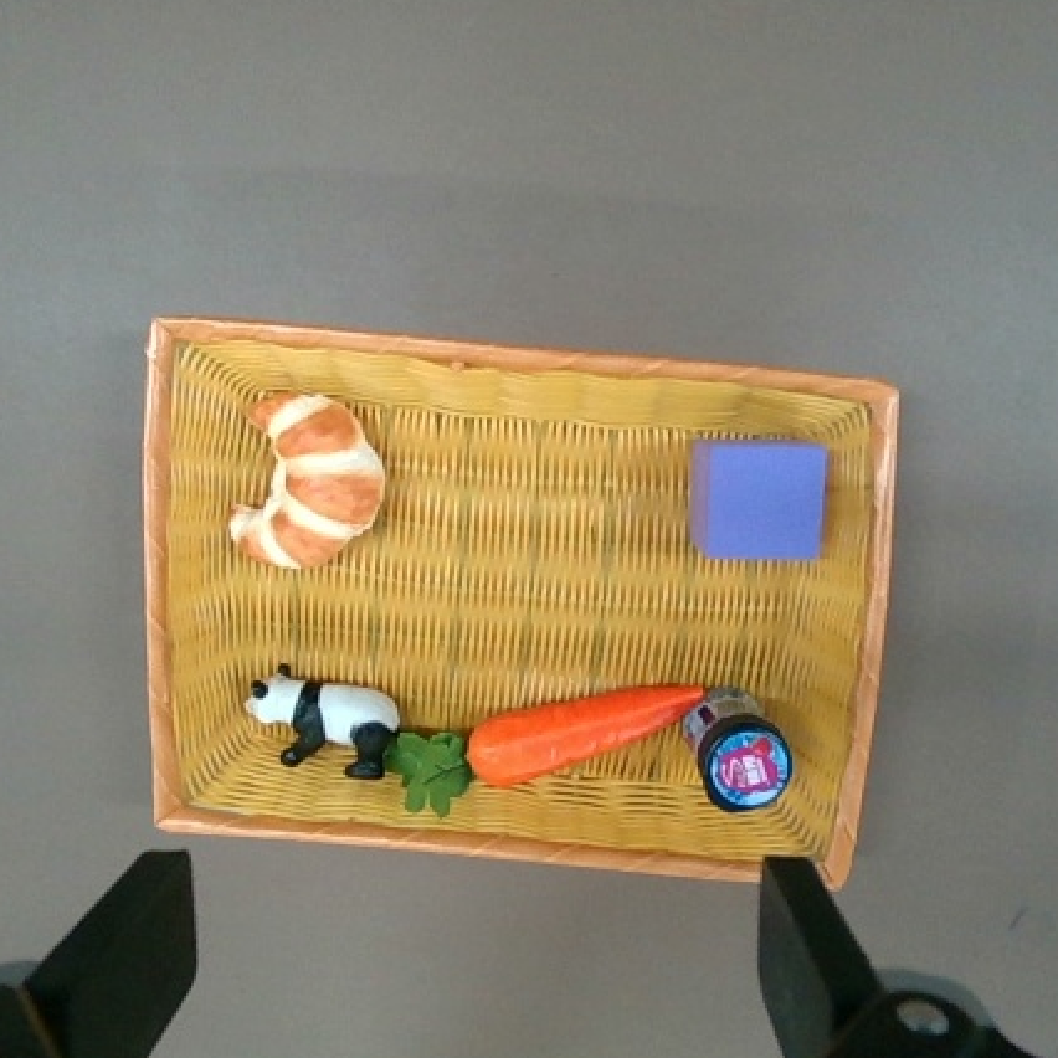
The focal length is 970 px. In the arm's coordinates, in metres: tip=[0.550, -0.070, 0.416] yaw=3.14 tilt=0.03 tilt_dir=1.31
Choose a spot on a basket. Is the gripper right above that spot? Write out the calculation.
Basket: pixel (525, 569)
Spot straight below the gripper: (525, 572)
Offset right in the picture ≈ 0.000 m
Offset up in the picture ≈ 0.002 m
Picture right, in the arm's axes = (cos(yaw), sin(yaw)) = (cos(3.14), sin(3.14)) = (-1.000, 0.002)
Picture up, in the arm's axes = (-sin(yaw), cos(yaw)) = (-0.002, -1.000)
Move = offset right × picture right + offset up × picture up = 0.000 × (-1.000, 0.002) + 0.002 × (-0.002, -1.000) = (0.000, -0.002) m
Goal = tip + move = (0.550, -0.070) + (0.000, -0.002) = (0.550, -0.072) m
Length of the move = √(0.000² + (-0.002)²) = 0.002 m
Lined up (within 0.02 m)? 0.002 < 0.02, so yes
